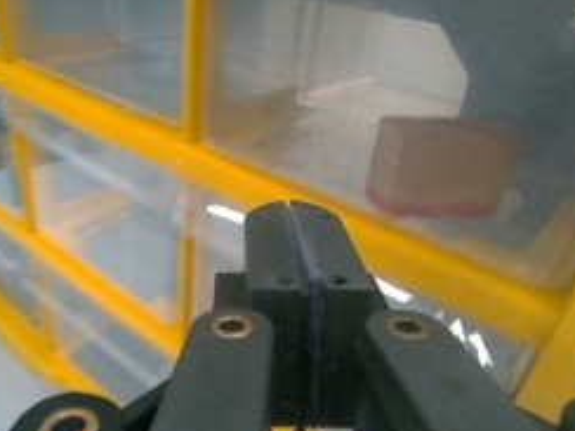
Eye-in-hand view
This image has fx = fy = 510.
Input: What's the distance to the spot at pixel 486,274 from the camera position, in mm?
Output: 127 mm
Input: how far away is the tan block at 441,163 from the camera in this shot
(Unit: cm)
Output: 12.5 cm
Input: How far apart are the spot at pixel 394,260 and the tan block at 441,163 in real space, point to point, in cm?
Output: 2.8 cm
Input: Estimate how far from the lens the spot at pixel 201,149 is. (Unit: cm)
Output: 17.2 cm
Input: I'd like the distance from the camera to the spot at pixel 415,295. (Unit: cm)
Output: 13.4 cm
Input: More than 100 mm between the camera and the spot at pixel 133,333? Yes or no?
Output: yes
